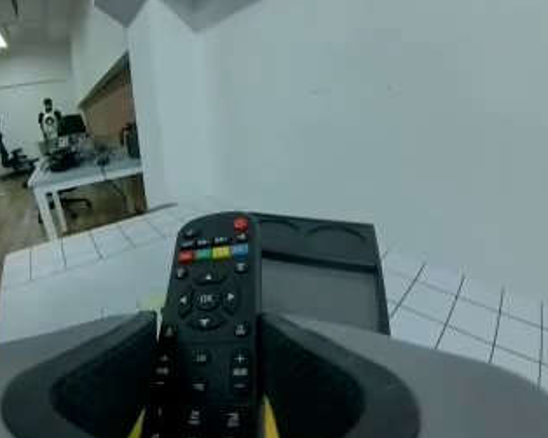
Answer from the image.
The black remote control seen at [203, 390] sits 10.2 centimetres from the camera.
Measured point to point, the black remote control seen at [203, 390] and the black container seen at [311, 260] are 25.1 centimetres apart.
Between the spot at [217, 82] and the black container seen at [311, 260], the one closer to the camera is the black container seen at [311, 260].
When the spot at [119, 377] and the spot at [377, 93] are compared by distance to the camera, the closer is the spot at [119, 377].
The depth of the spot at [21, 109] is 346.1 centimetres.
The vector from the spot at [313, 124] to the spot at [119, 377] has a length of 66.5 centimetres.
